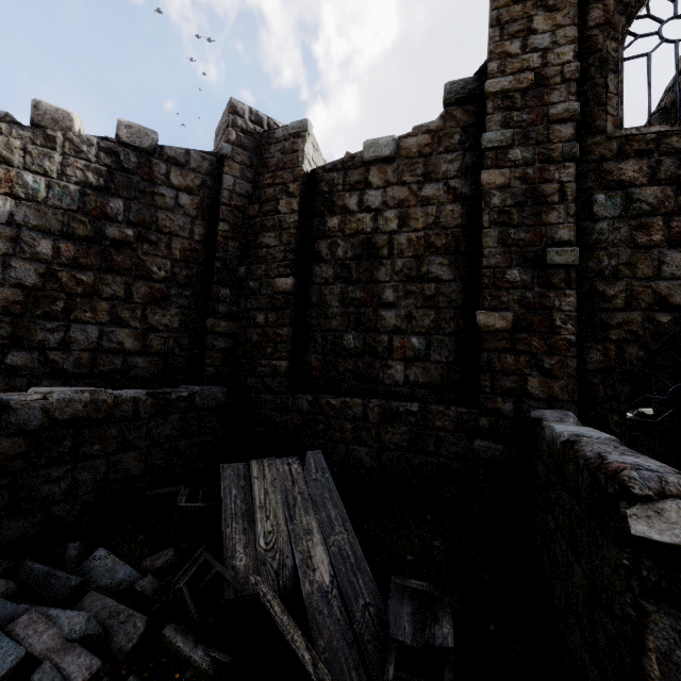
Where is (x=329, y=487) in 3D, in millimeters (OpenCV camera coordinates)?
(-150, 1973, 4559)

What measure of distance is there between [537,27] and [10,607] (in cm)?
989

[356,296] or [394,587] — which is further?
[356,296]

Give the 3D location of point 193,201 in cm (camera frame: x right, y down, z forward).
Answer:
(-301, -284, 696)

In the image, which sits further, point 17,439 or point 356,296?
point 356,296

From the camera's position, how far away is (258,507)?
4215 mm

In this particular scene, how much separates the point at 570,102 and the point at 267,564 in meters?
7.66

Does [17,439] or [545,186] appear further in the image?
[545,186]

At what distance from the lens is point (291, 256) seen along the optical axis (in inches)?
269

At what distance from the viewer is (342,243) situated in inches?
267

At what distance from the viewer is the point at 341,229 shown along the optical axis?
680 centimetres

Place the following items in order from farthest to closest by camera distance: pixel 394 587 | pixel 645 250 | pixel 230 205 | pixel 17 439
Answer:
pixel 230 205, pixel 645 250, pixel 17 439, pixel 394 587

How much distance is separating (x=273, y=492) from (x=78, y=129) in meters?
6.93

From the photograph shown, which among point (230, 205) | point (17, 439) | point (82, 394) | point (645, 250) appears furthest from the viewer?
point (230, 205)

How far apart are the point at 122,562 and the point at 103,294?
4.47 meters

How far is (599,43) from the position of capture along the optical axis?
18.3 feet

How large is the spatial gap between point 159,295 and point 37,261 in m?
1.82

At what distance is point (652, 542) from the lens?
1.58 metres

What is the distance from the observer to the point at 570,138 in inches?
206

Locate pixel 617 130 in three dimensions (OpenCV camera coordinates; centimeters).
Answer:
(438, -332, 538)

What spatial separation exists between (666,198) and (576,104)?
6.39ft

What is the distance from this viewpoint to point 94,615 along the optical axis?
2.95 meters

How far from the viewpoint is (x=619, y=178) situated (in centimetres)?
524
